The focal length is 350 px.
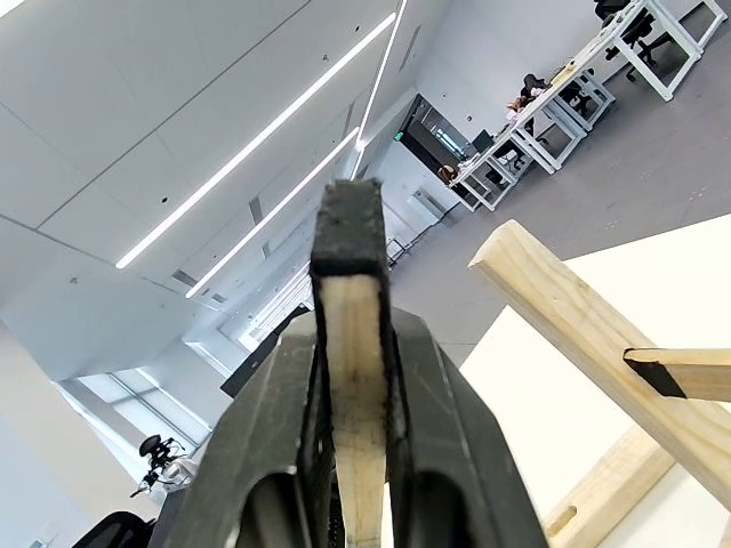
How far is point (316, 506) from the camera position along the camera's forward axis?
0.063 meters

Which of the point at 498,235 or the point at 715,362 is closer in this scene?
the point at 715,362

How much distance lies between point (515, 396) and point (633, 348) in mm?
330

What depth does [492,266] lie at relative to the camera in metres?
0.191

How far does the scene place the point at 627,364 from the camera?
181 mm

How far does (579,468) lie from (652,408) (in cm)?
19.5

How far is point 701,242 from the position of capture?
0.405 m

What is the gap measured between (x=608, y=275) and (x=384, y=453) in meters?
0.561

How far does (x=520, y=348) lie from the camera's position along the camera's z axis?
22.05 inches

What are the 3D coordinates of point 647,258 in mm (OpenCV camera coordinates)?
(382, -51, 464)

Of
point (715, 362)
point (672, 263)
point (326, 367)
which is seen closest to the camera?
point (326, 367)

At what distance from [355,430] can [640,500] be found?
31.9 cm

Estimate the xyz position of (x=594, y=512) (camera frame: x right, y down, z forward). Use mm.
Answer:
(182, 168, 270)

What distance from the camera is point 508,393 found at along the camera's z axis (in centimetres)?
50.2

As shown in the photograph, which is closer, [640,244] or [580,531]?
[580,531]

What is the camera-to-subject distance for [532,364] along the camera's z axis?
50.3 cm

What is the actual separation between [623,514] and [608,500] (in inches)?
0.67

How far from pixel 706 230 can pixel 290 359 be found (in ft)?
1.819

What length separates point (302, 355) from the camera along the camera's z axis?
7.3cm

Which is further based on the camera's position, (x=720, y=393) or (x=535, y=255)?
(x=535, y=255)

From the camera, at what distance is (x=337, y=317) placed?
65 mm

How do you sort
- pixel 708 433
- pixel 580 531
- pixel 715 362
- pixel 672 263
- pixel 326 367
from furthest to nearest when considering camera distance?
1. pixel 672 263
2. pixel 580 531
3. pixel 708 433
4. pixel 715 362
5. pixel 326 367

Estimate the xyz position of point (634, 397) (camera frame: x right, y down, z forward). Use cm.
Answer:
(14.1, 5.2, 17.9)
